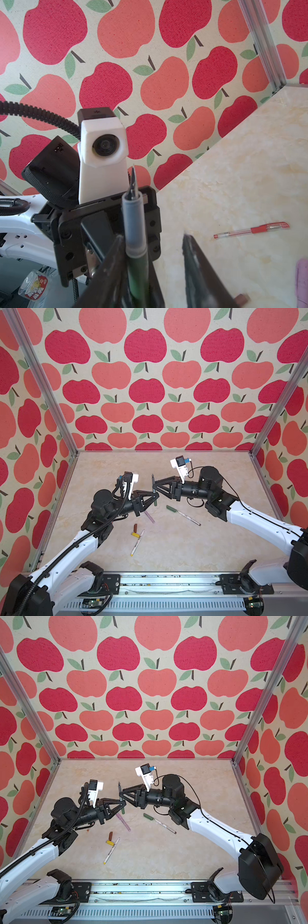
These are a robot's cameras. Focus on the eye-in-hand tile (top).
Left or right: where is the red pen @ (x=251, y=229) relative to the jaws?

right

Given the gripper's current pointing direction, how far ahead of the fingertips is the lilac pen @ (x=302, y=282)?

3.3in

To have my jaws aim straight at the lilac pen @ (x=302, y=282), which way in my camera view: up or down?

down

For the lilac pen @ (x=302, y=282), what's the left/right correction for the gripper?

9.1in right

Distance of the red pen @ (x=251, y=229) from the lens?

14.4in

